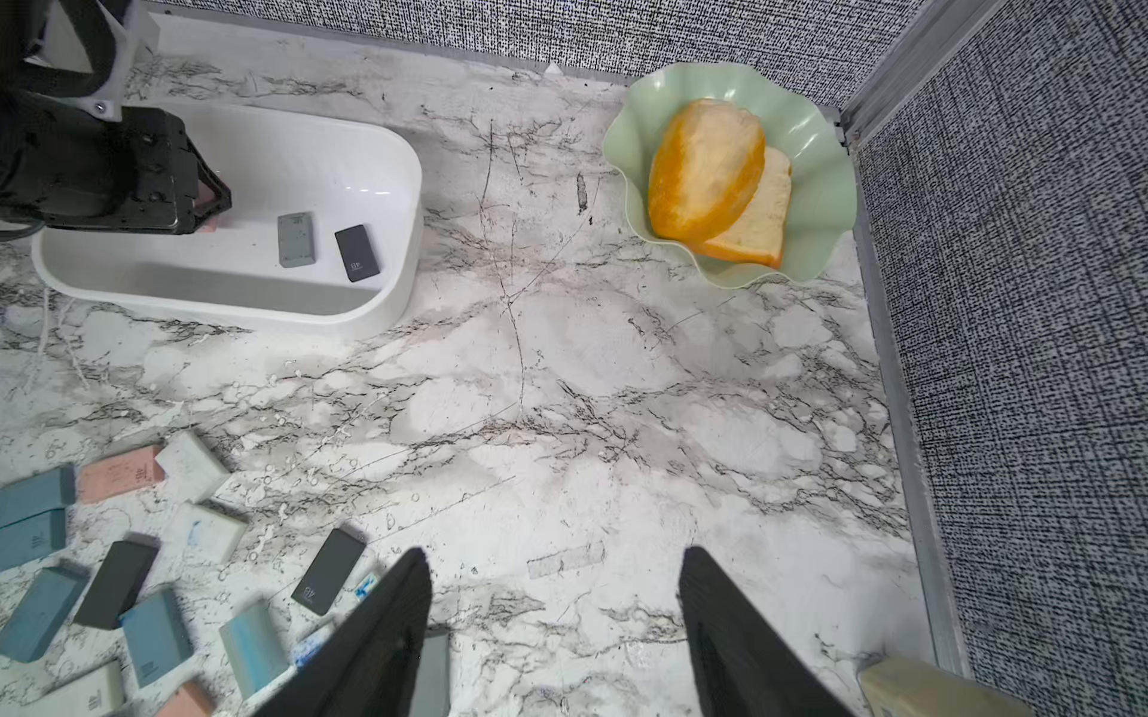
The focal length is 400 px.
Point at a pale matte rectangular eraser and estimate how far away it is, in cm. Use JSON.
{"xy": [189, 464], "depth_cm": 28.7}
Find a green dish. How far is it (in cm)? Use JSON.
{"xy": [823, 202], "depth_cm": 36.9}
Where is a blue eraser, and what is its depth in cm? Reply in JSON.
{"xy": [153, 623], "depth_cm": 25.6}
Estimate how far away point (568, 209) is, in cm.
40.3
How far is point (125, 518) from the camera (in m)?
0.282
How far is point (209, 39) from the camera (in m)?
0.433
